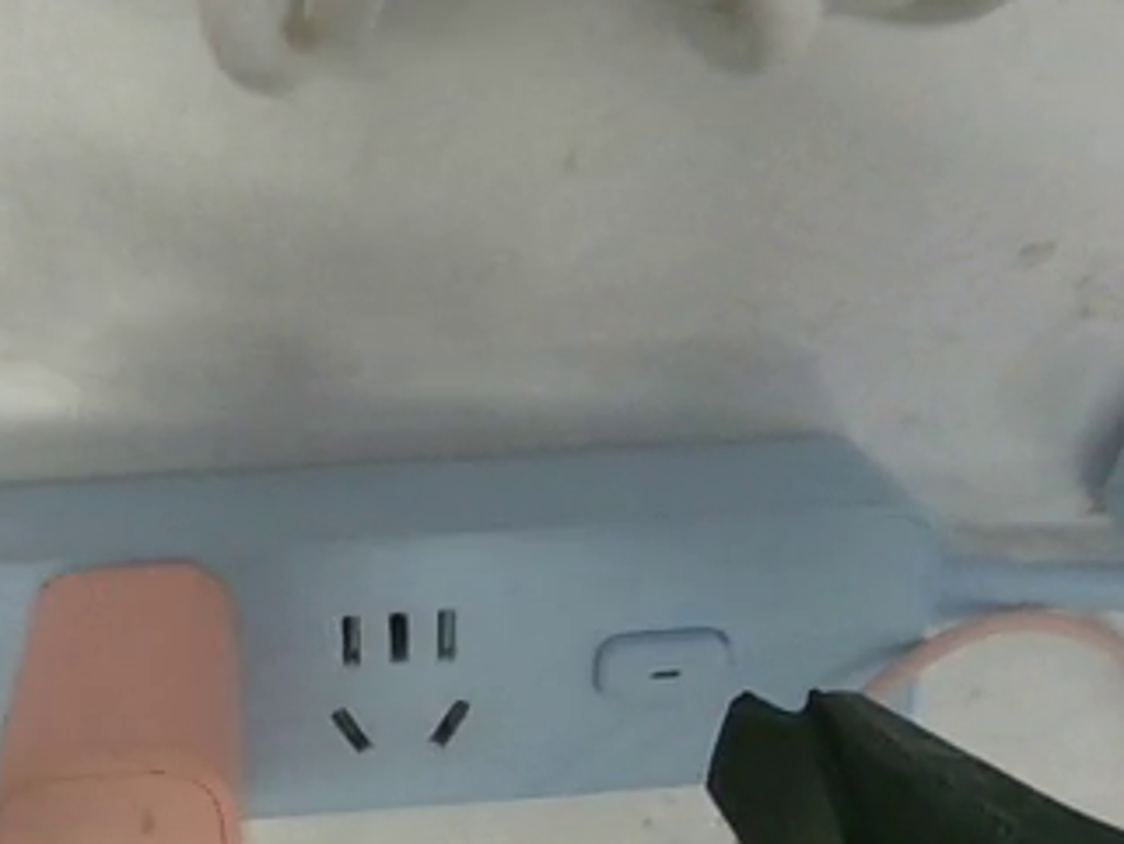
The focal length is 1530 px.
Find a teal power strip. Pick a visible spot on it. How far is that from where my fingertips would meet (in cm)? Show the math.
Where the fingertips would meet: pixel (346, 702), depth ≈ 14.9 cm
Teal power strip: pixel (505, 614), depth ≈ 20.3 cm
Ahead = object depth - fingertip depth = 20.3 - 14.9 = 5.4 cm
Right of the fingertips ≈ 2.0 cm
Down from the fingertips ≈ -0.5 cm
Total distance = √(ahead² + right² + down²) = √(5.4² + 2.0² + (-0.5)²) = 5.8 cm
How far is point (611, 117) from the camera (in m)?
0.201
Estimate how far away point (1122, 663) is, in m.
0.250
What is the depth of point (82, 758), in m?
0.159
